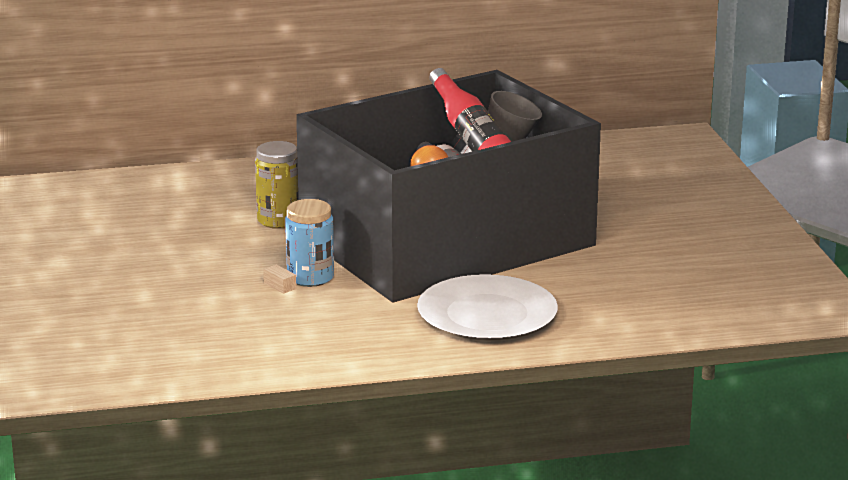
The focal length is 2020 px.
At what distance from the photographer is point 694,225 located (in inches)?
136.05

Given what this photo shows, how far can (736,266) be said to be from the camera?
130.27 inches

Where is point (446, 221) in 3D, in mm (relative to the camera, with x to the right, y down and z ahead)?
(36, -29, 3187)

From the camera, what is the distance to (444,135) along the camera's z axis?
349.3 centimetres

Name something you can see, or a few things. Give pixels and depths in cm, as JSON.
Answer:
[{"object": "bottle", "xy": [467, 114], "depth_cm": 329.1}, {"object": "jar", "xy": [310, 242], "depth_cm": 319.9}]

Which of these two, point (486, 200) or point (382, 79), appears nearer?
point (486, 200)

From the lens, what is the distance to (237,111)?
3700 millimetres

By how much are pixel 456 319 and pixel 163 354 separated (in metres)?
0.45

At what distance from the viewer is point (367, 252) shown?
3.22 meters

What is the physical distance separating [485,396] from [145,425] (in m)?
0.68

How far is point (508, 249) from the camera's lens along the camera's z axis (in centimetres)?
327.9

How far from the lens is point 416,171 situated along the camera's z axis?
3118 millimetres

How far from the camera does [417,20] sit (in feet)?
12.13

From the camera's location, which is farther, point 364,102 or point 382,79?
point 382,79

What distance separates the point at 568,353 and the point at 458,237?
0.975ft

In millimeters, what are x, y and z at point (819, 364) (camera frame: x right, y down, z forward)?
(887, 279, 4530)

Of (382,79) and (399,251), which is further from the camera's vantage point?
(382,79)

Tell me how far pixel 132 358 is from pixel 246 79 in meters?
0.82
